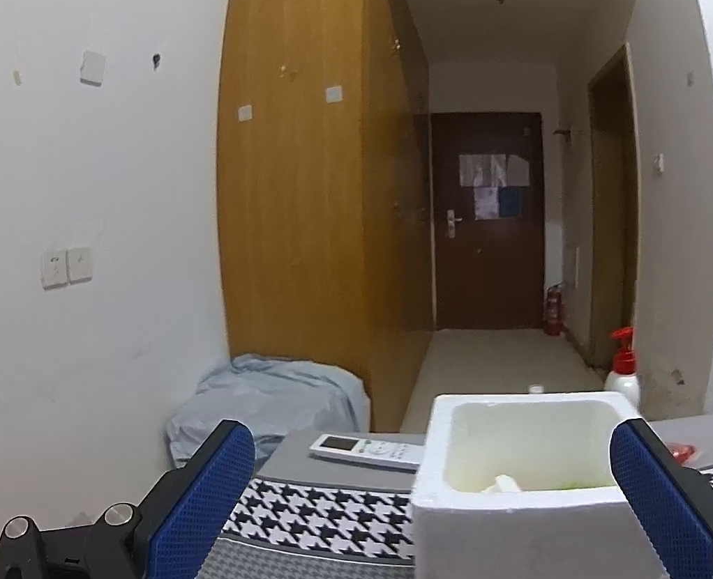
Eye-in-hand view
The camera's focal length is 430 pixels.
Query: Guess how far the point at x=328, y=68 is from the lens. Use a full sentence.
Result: The point at x=328, y=68 appears at a camera distance of 1.41 m.
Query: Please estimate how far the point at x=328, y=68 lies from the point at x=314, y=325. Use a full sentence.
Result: The actual distance between the point at x=328, y=68 and the point at x=314, y=325 is close to 0.94 m.
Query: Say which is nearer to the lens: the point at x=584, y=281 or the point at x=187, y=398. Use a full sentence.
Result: Depth-wise, of the point at x=584, y=281 and the point at x=187, y=398, the nearer is the point at x=187, y=398.
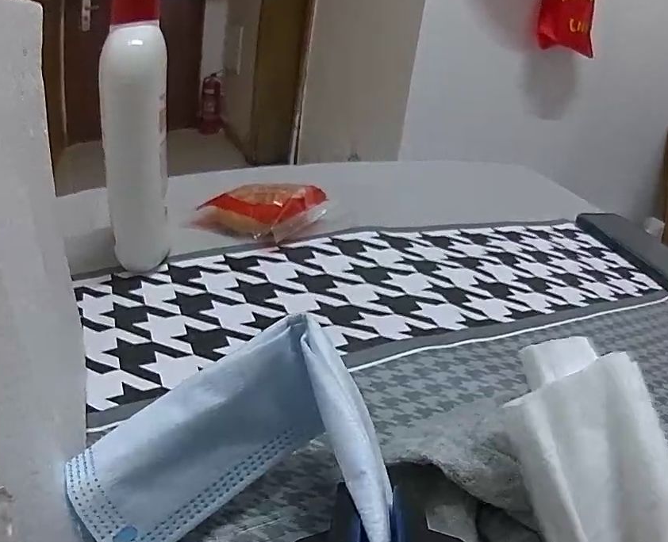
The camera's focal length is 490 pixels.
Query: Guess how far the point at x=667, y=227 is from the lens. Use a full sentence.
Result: The point at x=667, y=227 appears at a camera distance of 1.87 m.
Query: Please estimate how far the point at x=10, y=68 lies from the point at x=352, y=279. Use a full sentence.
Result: The actual distance between the point at x=10, y=68 and the point at x=352, y=279 is close to 0.22 m.
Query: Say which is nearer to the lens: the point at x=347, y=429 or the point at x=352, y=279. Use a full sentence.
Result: Depth-wise, of the point at x=347, y=429 and the point at x=352, y=279, the nearer is the point at x=347, y=429.
